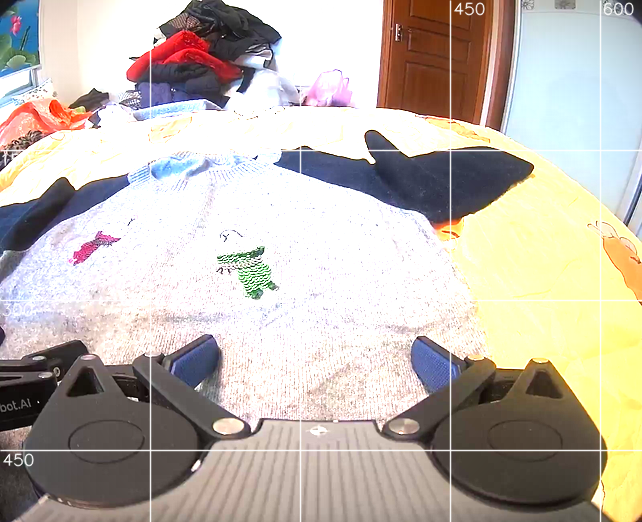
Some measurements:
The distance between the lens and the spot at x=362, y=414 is 11.2cm.
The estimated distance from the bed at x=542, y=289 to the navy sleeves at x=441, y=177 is 14.8cm.
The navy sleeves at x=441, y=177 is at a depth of 27.2cm.
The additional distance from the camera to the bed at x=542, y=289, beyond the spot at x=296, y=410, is 7.0cm.
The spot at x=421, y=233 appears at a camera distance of 20.2cm.
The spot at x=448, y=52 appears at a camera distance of 168.8cm.
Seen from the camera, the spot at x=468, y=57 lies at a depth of 169.1cm.
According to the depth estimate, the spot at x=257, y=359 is 13.0cm from the camera.
